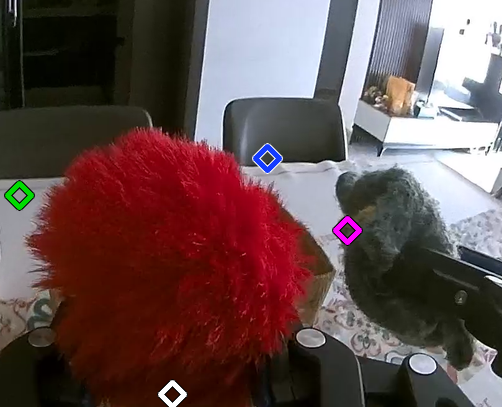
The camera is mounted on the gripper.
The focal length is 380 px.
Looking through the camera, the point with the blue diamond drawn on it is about 88.3 centimeters away.
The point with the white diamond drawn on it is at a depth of 7.2 centimeters.
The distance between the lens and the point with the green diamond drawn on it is 56.2 centimeters.
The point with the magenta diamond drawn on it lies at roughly 13.0 centimeters from the camera.
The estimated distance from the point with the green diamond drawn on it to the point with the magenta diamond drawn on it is 60.6 centimeters.
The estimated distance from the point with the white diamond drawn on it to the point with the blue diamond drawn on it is 82.6 centimeters.
